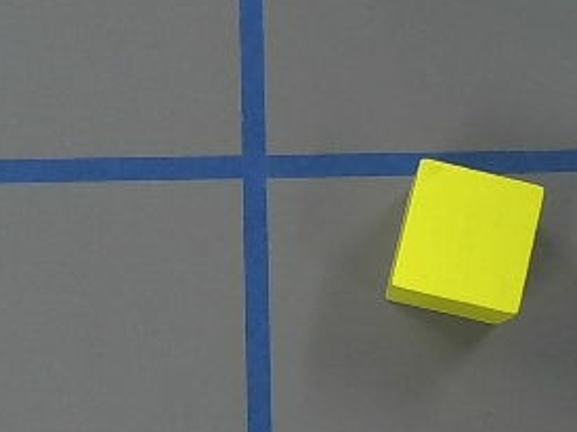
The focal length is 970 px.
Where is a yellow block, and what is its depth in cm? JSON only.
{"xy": [468, 229], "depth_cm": 36.7}
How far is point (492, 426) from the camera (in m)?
0.410
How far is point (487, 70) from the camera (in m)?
0.424
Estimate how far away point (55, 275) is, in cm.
40.4
